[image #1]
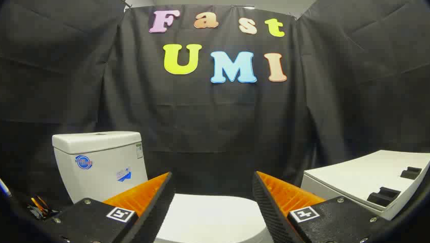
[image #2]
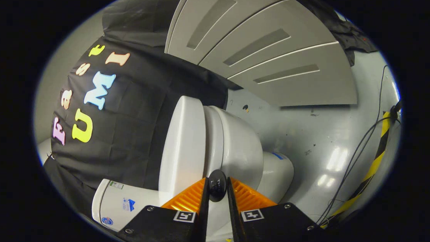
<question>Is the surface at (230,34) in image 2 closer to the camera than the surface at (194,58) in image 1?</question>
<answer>Yes.</answer>
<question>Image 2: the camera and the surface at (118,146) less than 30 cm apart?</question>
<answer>No.</answer>
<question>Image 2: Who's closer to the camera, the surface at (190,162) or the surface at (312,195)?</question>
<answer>The surface at (190,162).</answer>
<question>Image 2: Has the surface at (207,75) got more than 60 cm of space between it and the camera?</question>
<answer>Yes.</answer>
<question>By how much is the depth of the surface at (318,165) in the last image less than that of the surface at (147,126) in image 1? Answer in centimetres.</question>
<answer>80.9 cm.</answer>
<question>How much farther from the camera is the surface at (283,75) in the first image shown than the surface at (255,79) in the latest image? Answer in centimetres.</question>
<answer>85.6 cm.</answer>
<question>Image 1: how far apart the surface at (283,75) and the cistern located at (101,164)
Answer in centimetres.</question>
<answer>135.4 cm.</answer>
